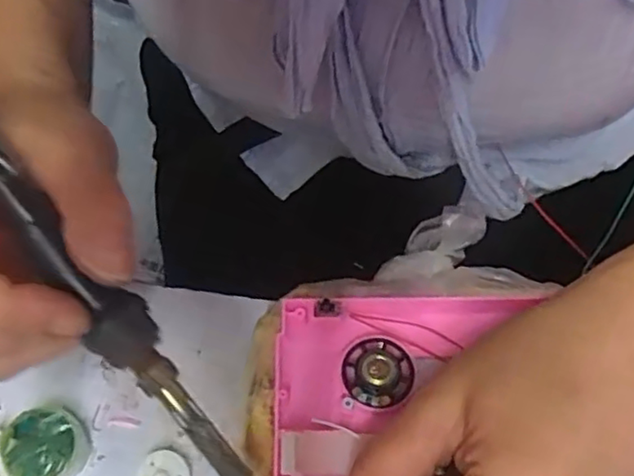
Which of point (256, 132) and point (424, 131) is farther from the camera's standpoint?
point (256, 132)

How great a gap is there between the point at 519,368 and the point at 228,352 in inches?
5.96

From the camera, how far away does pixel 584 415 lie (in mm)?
168

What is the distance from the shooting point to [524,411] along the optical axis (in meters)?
0.17

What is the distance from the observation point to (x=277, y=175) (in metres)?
0.39

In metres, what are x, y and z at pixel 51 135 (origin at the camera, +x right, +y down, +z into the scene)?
(-0.090, -0.035, 0.214)

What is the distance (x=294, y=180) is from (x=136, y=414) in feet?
0.56

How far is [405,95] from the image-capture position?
0.27 m

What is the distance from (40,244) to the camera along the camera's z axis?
19.6 centimetres

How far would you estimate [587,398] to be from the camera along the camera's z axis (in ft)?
0.56

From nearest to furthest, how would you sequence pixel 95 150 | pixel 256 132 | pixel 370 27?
pixel 95 150 → pixel 370 27 → pixel 256 132

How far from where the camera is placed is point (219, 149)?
394 millimetres

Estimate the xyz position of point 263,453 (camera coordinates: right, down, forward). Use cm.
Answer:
(-2.0, 8.1, 23.6)

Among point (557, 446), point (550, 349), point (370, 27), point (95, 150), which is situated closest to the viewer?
point (557, 446)

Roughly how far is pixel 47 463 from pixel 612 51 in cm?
27.6

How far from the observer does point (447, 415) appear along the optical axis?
19.5 centimetres

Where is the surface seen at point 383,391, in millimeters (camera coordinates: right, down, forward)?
(26, 61, 251)

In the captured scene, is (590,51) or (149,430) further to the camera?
(149,430)

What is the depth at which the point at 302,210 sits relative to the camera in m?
0.40

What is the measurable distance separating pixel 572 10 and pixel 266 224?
0.709 ft

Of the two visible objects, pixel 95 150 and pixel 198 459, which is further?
pixel 198 459

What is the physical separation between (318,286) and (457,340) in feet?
0.20
